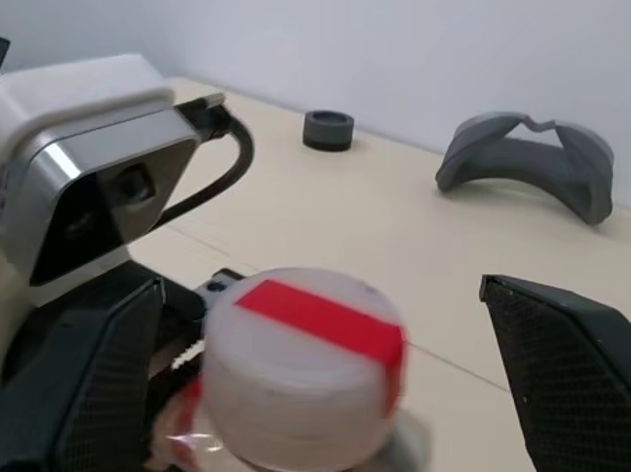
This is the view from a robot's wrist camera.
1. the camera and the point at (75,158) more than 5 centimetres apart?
Yes.
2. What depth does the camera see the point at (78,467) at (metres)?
0.061 metres.
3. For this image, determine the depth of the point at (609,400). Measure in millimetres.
71 millimetres.
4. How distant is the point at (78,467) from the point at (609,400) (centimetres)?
6.5 centimetres.
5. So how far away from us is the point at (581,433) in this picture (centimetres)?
7.6 centimetres.
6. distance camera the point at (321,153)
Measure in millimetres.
689 millimetres.
